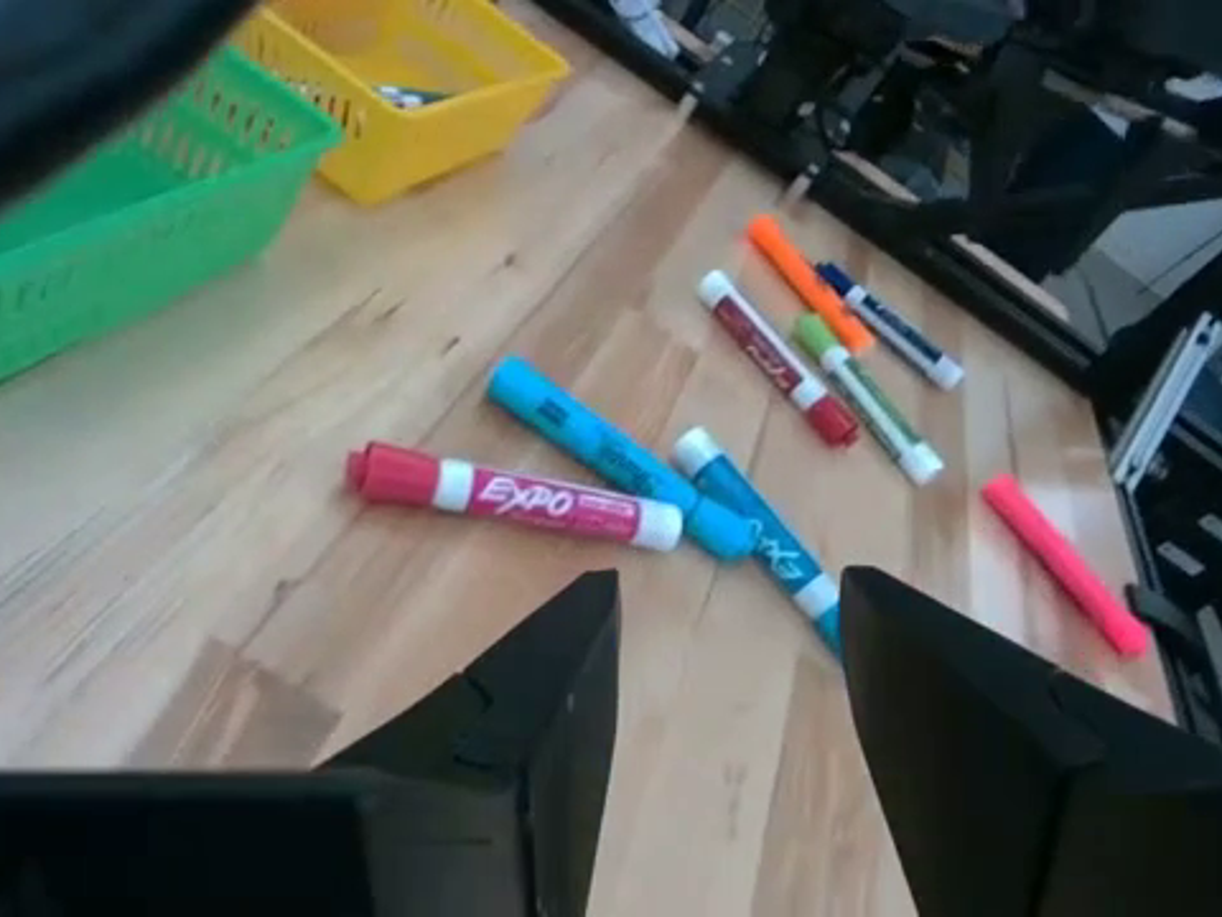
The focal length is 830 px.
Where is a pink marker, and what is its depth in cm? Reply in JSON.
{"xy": [398, 475], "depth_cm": 26.4}
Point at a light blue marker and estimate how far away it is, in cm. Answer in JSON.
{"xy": [596, 444], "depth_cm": 32.2}
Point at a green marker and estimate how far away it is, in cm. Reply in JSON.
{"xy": [907, 449], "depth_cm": 45.0}
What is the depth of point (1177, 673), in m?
0.468
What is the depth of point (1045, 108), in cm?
39.6
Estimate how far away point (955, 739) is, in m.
0.075
